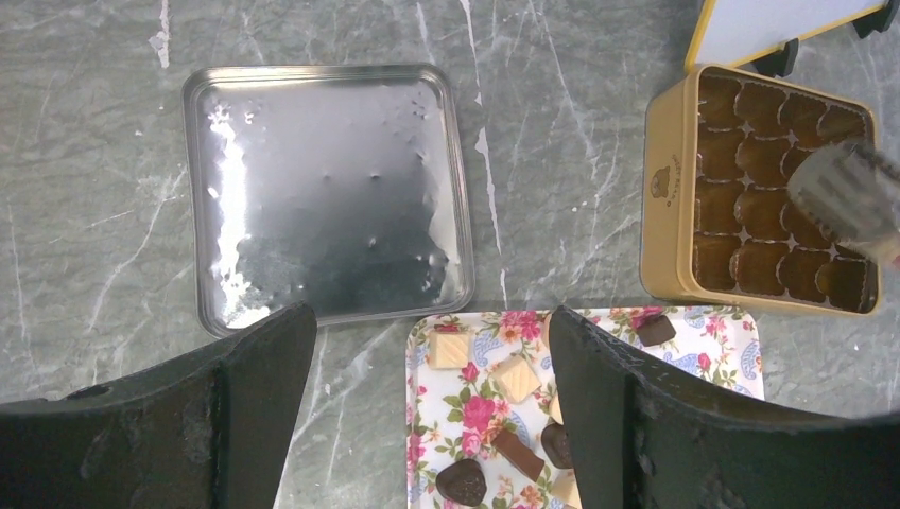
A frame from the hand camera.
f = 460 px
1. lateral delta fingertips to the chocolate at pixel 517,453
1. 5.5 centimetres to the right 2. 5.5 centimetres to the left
1. 5.5 centimetres to the right
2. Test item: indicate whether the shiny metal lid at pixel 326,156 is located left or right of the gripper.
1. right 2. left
2. left
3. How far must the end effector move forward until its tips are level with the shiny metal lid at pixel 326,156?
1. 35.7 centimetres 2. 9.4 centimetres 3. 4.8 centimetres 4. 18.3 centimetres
4. 18.3 centimetres
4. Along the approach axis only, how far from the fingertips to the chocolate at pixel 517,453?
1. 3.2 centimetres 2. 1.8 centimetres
2. 1.8 centimetres
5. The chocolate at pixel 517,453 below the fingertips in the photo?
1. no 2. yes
2. yes
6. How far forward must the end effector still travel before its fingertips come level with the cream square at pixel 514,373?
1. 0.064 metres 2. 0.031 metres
1. 0.064 metres
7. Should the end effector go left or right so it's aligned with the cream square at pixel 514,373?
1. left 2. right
2. right
